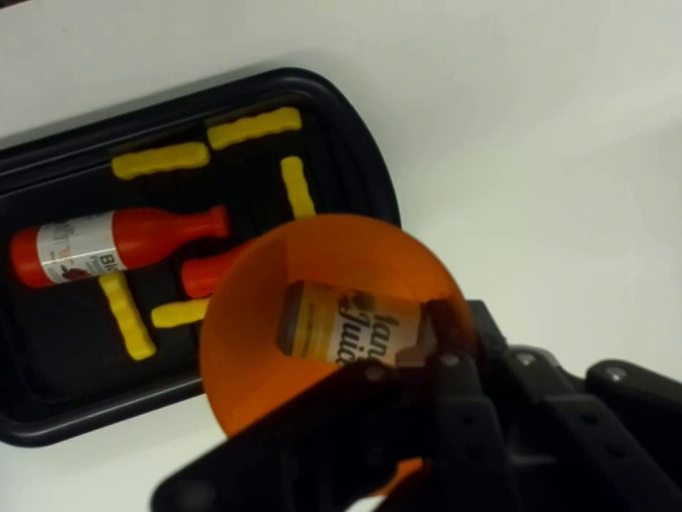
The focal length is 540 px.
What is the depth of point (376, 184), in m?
0.293
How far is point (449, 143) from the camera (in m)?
0.321
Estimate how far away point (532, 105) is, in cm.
32.4
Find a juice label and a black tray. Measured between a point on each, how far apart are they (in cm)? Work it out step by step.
Juice label: at (77, 250), depth ≈ 28.1 cm
Black tray: at (44, 379), depth ≈ 30.8 cm
Offset in the image plane ≈ 8.0 cm
Depth offset = 30.8 − 28.1 = 2.7 cm
Distance = √(offset in the image plane² + depth offset²) = √(8.0² + 2.7²) = 8.4 cm
